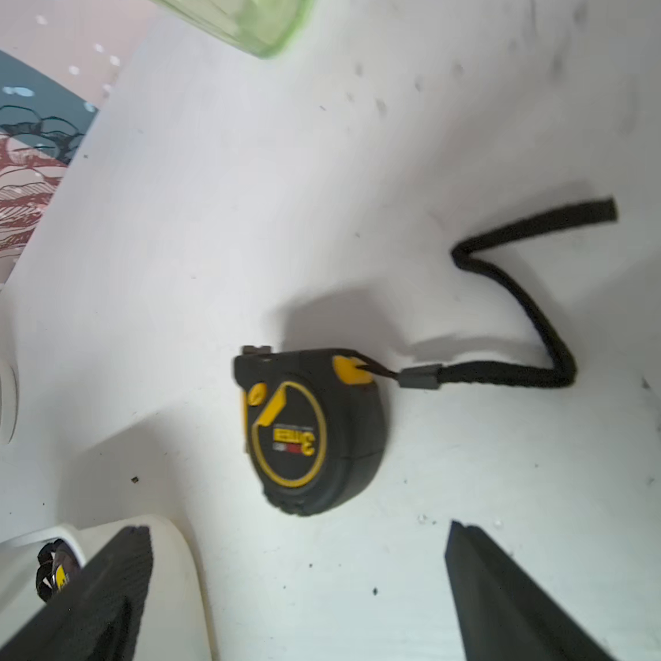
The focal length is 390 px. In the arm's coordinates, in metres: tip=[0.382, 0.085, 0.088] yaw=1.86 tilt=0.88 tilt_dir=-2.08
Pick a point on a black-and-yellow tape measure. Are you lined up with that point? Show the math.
Black-and-yellow tape measure: at (312, 431)
Where the gripper would land if lowered straight down: (424, 481)
Offset right in the image ≈ -0.028 m
Offset up in the image ≈ 0.018 m
Image right, in the arm's axes = (cos(yaw), sin(yaw)) = (cos(1.86), sin(1.86)) = (-0.285, 0.958)
Image up, in the arm's axes = (-sin(yaw), cos(yaw)) = (-0.958, -0.285)
Move = offset right · image right + offset up · image up = -0.028 · (-0.285, 0.958) + 0.018 · (-0.958, -0.285) = (-0.009, -0.032) m
New position = tip + move = (0.382, 0.085) + (-0.009, -0.032) = (0.373, 0.053) m
Distance to move = √((-0.009)² + (-0.032)²) = 0.033 m
Lined up (within 0.02 m)? 0.033 ≥ 0.02, so no
